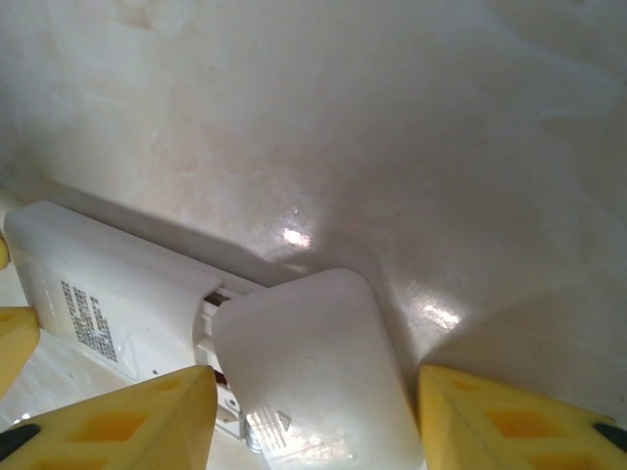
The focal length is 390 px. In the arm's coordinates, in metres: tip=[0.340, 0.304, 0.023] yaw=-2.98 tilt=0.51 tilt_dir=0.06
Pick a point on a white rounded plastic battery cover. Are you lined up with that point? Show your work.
White rounded plastic battery cover: at (306, 354)
Spot straight below the gripper: (316, 384)
Error right in the image: about 0.000 m
Error up in the image: about 0.013 m
Image right, in the arm's axes = (cos(yaw), sin(yaw)) = (cos(-2.98), sin(-2.98)) = (-0.987, -0.161)
Image up, in the arm's axes = (-sin(yaw), cos(yaw)) = (0.161, -0.987)
Move = error right * image right + error up * image up = 0.000 * (-0.987, -0.161) + 0.013 * (0.161, -0.987) = (0.002, -0.013) m
New position = tip + move = (0.340, 0.304) + (0.002, -0.013) = (0.342, 0.291) m
Distance to move = sqrt(0.002^2 + (-0.013)^2) = 0.013 m
Lined up (within 0.02 m)? 0.013 < 0.02, so yes
